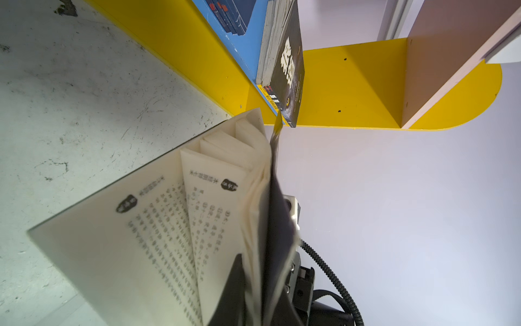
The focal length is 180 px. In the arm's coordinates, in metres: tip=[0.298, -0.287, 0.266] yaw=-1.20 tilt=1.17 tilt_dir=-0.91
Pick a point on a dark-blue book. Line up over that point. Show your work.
Dark-blue book: pixel (241, 11)
Going straight down, the gripper lands at: (36, 193)
Gap right in the picture ≈ 0.119 m
Gap up in the picture ≈ 0.174 m
Picture right, in the arm's axes = (cos(yaw), sin(yaw)) = (cos(-1.20), sin(-1.20)) = (0.362, -0.932)
Picture up, in the arm's axes = (-sin(yaw), cos(yaw)) = (0.932, 0.362)
Move = gap right · picture right + gap up · picture up = 0.119 · (0.362, -0.932) + 0.174 · (0.932, 0.362) = (0.205, -0.048) m
New position = tip + move = (0.298, -0.287) + (0.205, -0.048) = (0.503, -0.335) m
Distance to move = √(0.205² + (-0.048)²) = 0.211 m
Already lined up (within 0.02 m)? 0.211 ≥ 0.02, so no
